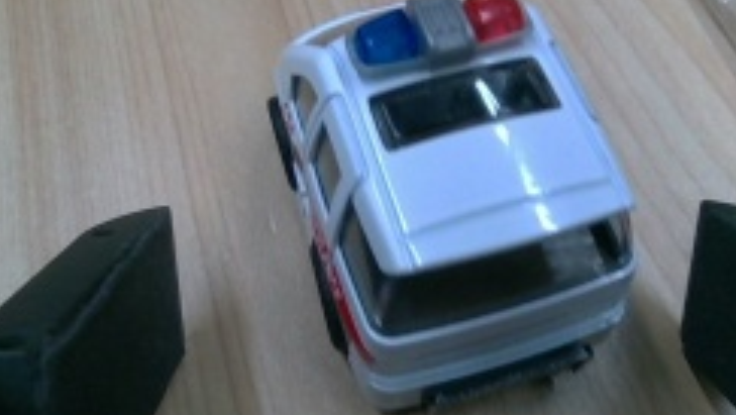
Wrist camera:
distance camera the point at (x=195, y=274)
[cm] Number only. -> 10.9
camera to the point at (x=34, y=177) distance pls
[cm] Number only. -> 11.8
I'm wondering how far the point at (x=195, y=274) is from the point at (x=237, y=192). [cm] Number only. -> 1.6
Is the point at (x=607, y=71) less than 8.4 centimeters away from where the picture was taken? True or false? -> false
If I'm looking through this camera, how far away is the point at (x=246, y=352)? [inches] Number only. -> 4.0
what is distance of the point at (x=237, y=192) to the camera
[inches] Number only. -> 4.5
